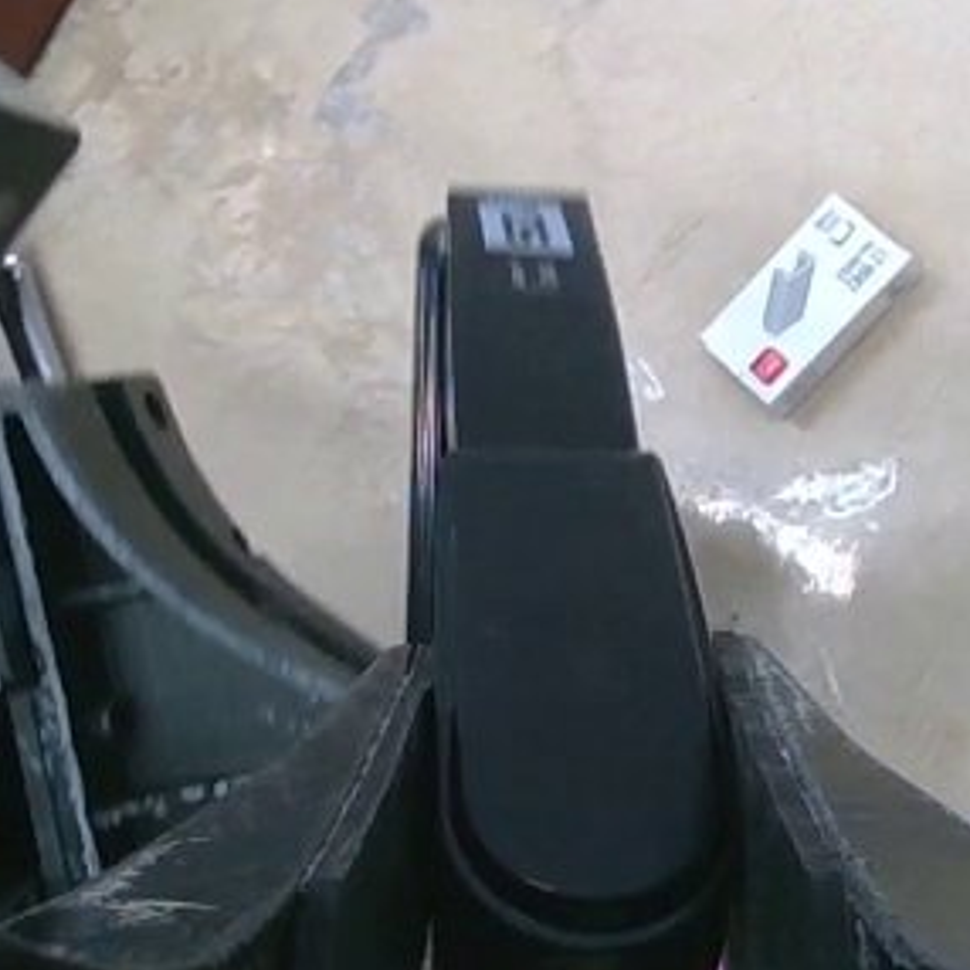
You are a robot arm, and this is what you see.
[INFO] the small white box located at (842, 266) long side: 0.053 meters
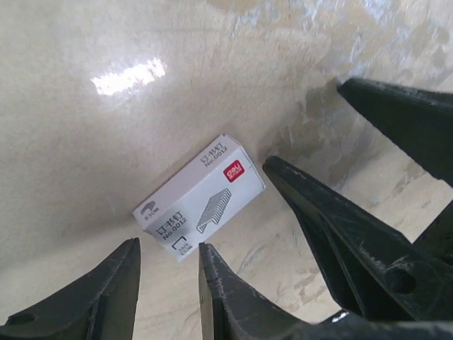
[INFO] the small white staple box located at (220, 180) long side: 0.054 meters
